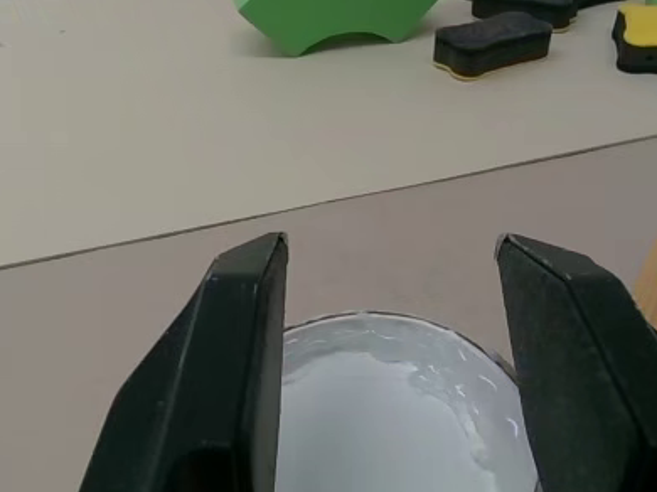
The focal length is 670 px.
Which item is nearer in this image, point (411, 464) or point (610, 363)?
point (610, 363)

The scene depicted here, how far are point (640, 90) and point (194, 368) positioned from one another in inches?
14.26

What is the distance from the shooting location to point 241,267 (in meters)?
0.095

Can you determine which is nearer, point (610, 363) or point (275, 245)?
point (610, 363)

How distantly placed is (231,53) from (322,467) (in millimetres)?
375

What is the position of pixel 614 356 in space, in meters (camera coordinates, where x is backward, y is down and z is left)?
(-0.068, 0.011, -0.030)

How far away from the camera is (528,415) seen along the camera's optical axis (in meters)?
0.103

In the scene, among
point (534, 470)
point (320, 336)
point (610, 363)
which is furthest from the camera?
point (320, 336)

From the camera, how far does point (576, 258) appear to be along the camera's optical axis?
9.2 centimetres

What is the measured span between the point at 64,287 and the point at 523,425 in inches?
8.08

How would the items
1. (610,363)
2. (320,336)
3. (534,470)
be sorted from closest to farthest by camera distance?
(610,363) → (534,470) → (320,336)

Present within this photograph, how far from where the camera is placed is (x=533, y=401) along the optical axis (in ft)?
0.328

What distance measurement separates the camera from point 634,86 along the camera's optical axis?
0.367 m

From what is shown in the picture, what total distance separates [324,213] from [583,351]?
222 mm

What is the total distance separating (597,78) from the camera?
379mm

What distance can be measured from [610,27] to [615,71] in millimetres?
69

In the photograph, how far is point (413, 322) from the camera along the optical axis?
12.4 centimetres

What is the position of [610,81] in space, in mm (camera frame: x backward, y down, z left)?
(-373, -95, -162)

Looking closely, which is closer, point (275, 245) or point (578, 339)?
point (578, 339)

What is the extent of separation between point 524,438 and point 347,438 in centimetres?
2.8

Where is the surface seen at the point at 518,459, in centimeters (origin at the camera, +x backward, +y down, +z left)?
(-10.1, 3.2, -2.9)

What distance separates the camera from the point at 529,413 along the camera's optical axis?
10.2 centimetres

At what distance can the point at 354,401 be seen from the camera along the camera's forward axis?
4.55 inches
